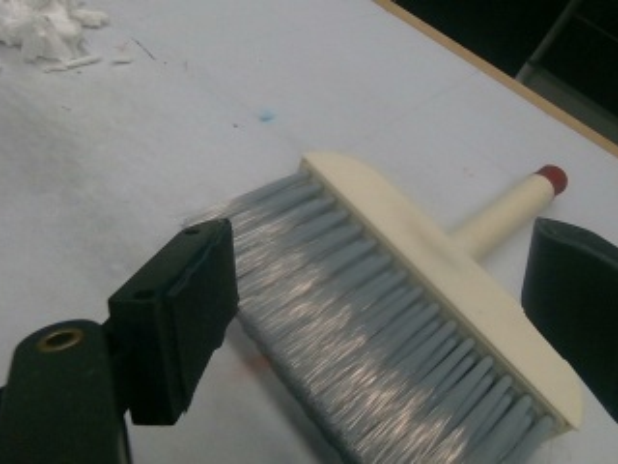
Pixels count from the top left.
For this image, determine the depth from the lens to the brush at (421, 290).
18.0 centimeters
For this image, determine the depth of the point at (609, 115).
137.5 centimeters
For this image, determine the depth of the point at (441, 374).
15.6 centimeters
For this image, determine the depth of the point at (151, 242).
17.5 centimeters
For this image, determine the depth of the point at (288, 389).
14.6 centimeters
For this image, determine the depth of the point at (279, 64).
29.9 centimeters
